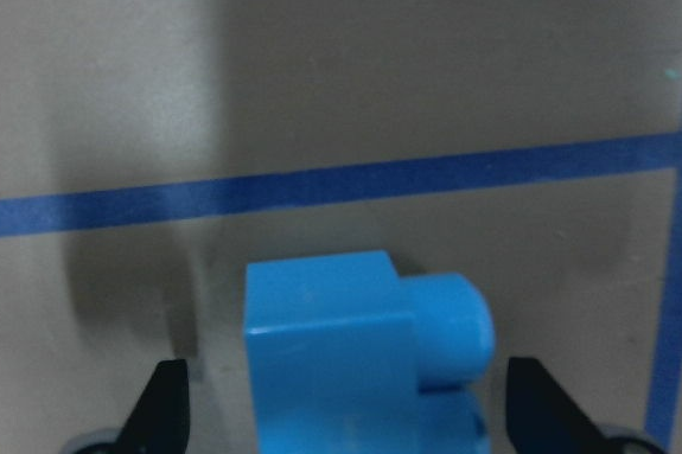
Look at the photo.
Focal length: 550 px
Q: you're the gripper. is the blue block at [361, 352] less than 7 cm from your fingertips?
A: Yes.
